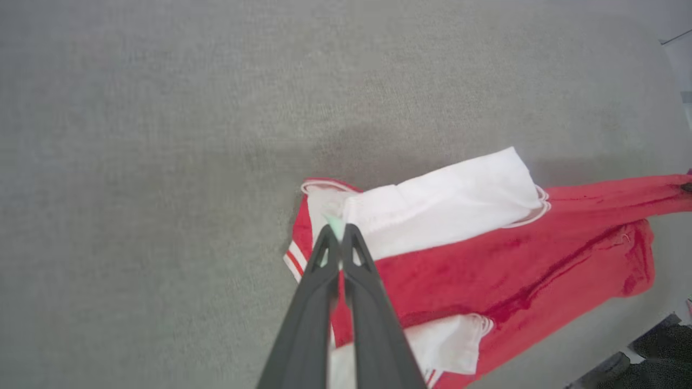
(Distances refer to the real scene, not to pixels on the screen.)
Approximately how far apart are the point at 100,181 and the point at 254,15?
0.169m

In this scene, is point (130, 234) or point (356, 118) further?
point (356, 118)

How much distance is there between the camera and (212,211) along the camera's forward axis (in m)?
0.201

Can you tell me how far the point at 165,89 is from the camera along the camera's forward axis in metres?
0.206

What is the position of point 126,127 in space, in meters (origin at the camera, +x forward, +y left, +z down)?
(0.193, 0.165, -0.059)

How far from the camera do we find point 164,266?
18.7 centimetres

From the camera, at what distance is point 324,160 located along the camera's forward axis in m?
0.234

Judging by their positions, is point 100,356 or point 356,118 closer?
point 100,356

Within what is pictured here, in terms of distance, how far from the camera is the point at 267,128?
0.735 ft

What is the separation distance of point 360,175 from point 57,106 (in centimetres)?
23.9

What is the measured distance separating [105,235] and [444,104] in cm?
30.5

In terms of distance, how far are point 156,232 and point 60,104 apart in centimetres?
12.1

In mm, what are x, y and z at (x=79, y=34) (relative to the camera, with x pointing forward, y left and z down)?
(197, 214, -138)

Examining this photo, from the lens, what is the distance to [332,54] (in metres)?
0.217

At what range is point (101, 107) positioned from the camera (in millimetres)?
191

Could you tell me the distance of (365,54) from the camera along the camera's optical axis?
0.730ft

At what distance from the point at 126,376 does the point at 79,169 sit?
149 mm

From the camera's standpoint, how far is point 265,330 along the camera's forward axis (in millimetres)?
203

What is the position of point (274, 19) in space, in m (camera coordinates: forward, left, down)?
(0.203, 0.055, -0.146)

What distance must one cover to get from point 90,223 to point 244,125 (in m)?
0.130
